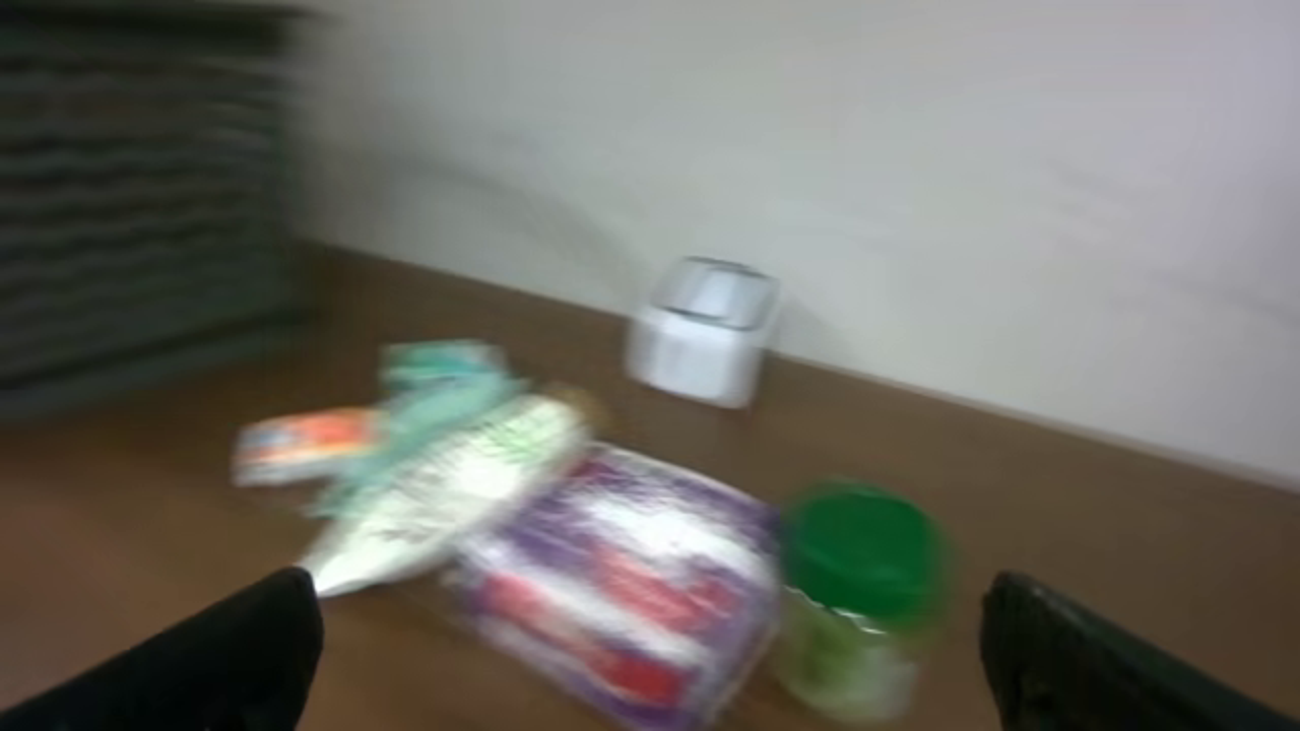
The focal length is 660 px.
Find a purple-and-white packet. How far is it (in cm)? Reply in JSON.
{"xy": [616, 587], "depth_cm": 28.1}
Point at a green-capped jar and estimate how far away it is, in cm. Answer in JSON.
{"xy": [864, 549], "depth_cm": 27.5}
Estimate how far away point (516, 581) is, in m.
0.292
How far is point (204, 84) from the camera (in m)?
0.462
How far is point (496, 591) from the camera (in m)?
0.303
